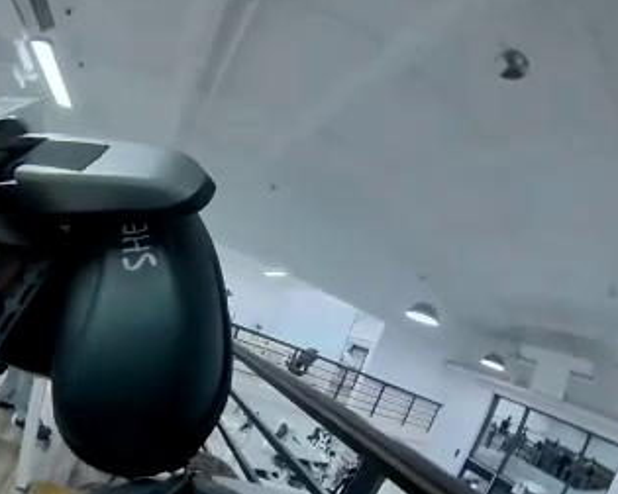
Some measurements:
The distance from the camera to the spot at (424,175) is 3909 mm.
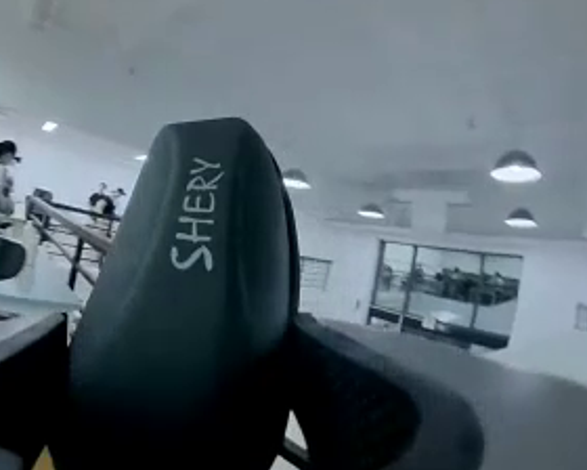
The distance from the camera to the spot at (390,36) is 3119 mm.
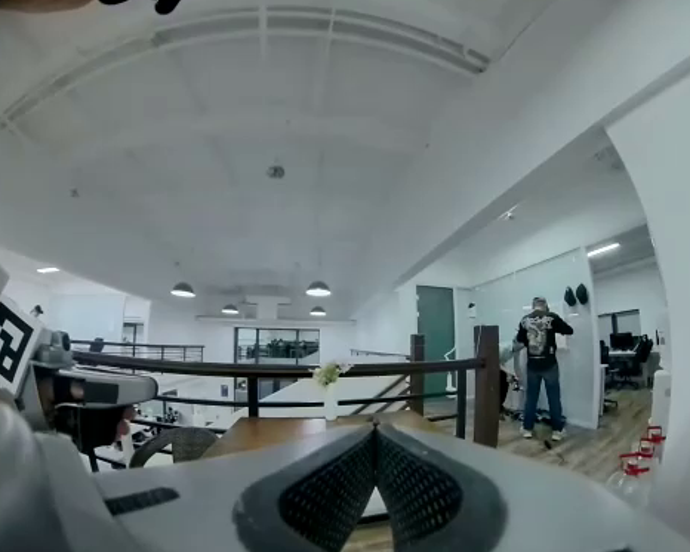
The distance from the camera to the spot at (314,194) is 3728 mm.
